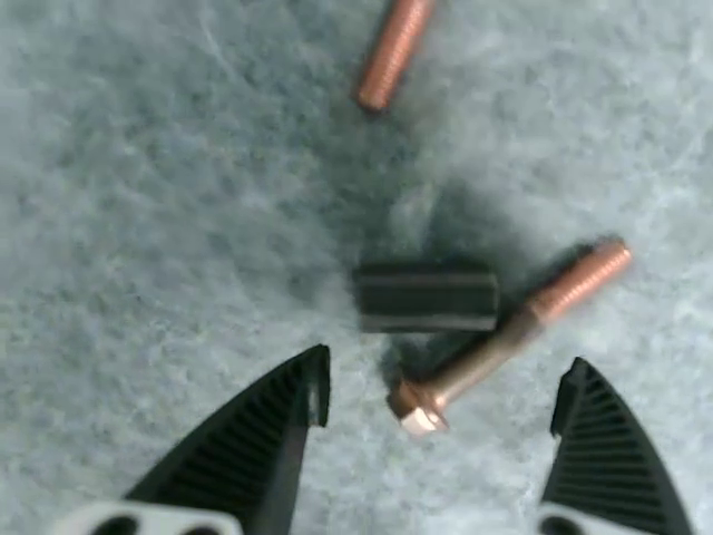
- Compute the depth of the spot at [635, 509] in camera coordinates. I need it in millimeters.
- I'd estimate 77 mm.
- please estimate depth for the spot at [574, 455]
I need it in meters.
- About 0.090 m from the camera.
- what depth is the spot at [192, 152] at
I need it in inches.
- The depth is 5.0 in.
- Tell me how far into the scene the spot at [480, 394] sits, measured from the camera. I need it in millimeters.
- It's about 136 mm away.
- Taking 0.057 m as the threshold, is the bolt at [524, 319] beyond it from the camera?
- Yes.
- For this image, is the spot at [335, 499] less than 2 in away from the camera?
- No.
